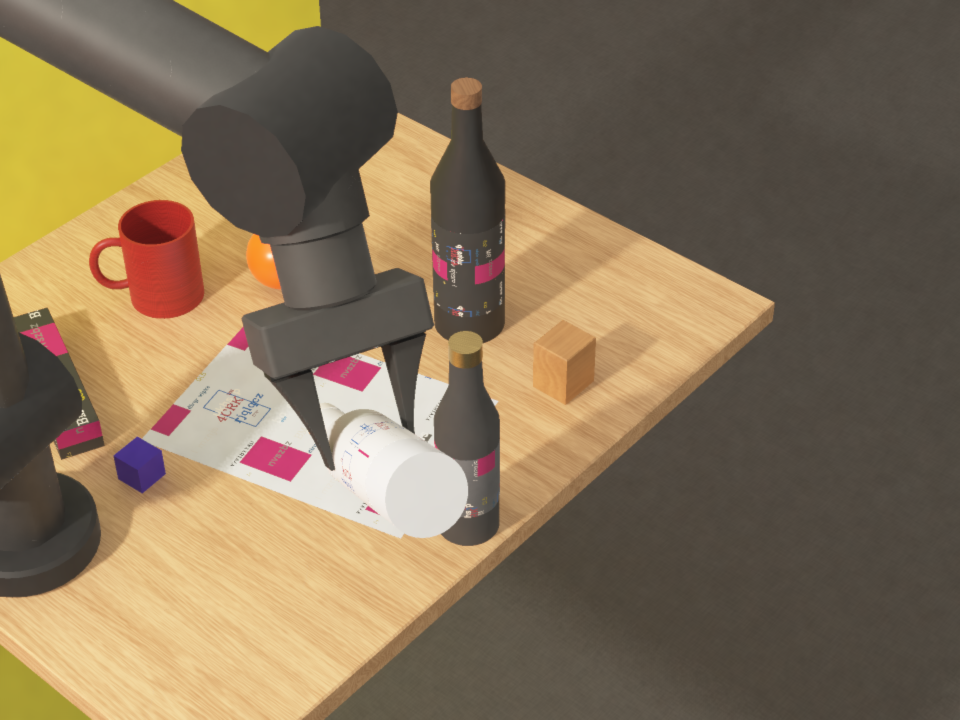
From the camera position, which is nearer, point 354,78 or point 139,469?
point 354,78

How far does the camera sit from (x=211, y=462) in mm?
1771

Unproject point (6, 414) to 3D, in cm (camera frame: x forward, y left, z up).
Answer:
(152.9, 40.5, -4.7)

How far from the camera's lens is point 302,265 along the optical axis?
4.063 feet

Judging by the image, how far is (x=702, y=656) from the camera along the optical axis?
2.689 metres

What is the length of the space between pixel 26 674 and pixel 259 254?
31.05 inches

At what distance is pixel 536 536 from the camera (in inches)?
112.97

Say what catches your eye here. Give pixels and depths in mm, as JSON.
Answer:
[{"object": "bottle", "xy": [471, 440], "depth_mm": 1594}]

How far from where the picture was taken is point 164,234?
1952mm

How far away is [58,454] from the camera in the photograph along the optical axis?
1.781 meters

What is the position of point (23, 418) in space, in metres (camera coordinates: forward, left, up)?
(1.539, 0.393, -0.050)

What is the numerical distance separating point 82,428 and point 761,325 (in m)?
0.730

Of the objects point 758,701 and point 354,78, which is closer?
point 354,78

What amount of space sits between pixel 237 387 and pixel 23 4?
0.699 m

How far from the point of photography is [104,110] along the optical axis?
79.67 inches

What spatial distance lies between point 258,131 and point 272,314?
14.8cm

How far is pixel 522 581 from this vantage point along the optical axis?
9.187 feet

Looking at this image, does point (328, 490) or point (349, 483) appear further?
point (328, 490)
